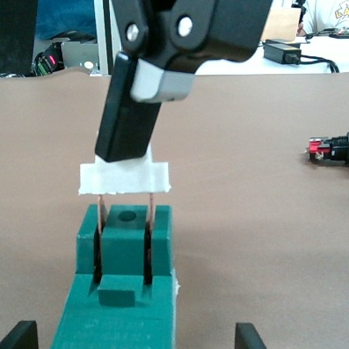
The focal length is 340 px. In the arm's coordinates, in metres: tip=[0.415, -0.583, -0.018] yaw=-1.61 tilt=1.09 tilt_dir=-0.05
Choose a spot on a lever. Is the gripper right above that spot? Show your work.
Lever: pixel (124, 178)
Spot straight below the gripper: (135, 343)
Offset right in the picture ≈ -0.002 m
Offset up in the picture ≈ 0.027 m
Picture right, in the arm's axes = (cos(yaw), sin(yaw)) = (cos(-1.61), sin(-1.61)) = (-0.039, -0.999)
Picture up, in the arm's axes = (-sin(yaw), cos(yaw)) = (0.999, -0.039)
Move = offset right × picture right + offset up × picture up = -0.002 × (-0.039, -0.999) + 0.027 × (0.999, -0.039) = (0.027, 0.001) m
Target = tip + move = (0.415, -0.583) + (0.027, 0.001) = (0.442, -0.582) m
Length of the move = √(0.027² + 0.001²) = 0.027 m
Lined up (within 0.02 m)? 0.027 ≥ 0.02, so no
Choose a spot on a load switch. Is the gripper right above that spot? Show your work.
Load switch: pixel (123, 255)
Spot straight below the gripper: (135, 343)
Offset right in the picture ≈ -0.003 m
Offset up in the picture ≈ 0.008 m
Picture right, in the arm's axes = (cos(yaw), sin(yaw)) = (cos(-1.61), sin(-1.61)) = (-0.039, -0.999)
Picture up, in the arm's axes = (-sin(yaw), cos(yaw)) = (0.999, -0.039)
Move = offset right × picture right + offset up × picture up = -0.003 × (-0.039, -0.999) + 0.008 × (0.999, -0.039) = (0.008, 0.003) m
Target = tip + move = (0.415, -0.583) + (0.008, 0.003) = (0.423, -0.580) m
Length of the move = √(0.008² + 0.003²) = 0.009 m
Lined up (within 0.02 m)? 0.009 < 0.02, so yes
